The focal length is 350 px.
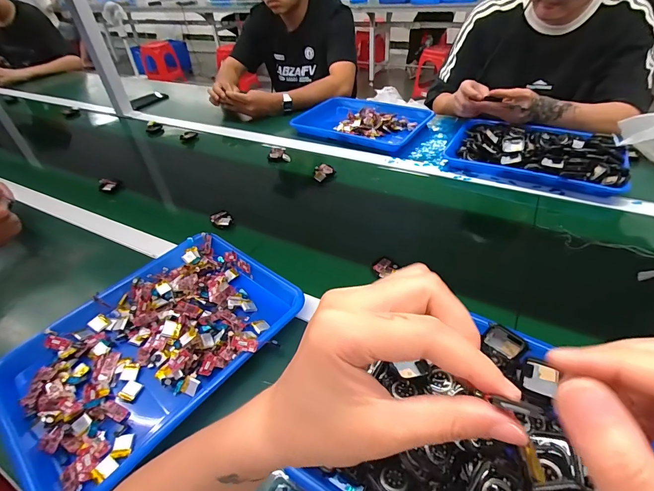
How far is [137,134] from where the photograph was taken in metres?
1.348

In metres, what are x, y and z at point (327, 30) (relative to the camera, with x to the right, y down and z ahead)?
(0.004, -0.727, 1.183)

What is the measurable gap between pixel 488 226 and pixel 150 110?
5.748 ft

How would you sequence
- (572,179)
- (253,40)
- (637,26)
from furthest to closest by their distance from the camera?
(253,40) → (637,26) → (572,179)

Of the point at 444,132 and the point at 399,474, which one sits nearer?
the point at 399,474

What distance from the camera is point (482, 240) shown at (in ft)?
3.549

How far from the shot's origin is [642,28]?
2.557 ft

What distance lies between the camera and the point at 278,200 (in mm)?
1483

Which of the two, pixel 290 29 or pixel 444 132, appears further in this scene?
pixel 290 29

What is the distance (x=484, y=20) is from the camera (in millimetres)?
924

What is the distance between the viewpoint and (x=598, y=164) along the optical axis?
0.634 meters

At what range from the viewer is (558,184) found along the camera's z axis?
63.7 centimetres

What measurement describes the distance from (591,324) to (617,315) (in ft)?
0.332

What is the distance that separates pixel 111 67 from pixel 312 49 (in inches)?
26.12

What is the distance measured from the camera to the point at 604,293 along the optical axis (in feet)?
4.877

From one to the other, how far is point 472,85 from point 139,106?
1.651 meters

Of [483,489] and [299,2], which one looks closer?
[483,489]

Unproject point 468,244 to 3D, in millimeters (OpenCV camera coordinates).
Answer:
(441, -4, 1093)

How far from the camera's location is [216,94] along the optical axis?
1.041m

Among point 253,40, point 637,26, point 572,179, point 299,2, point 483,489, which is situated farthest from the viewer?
point 253,40

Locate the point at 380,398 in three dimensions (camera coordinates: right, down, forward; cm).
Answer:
(2.2, 6.3, 14.4)

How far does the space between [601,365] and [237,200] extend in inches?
54.57

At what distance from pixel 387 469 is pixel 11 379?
1.601ft
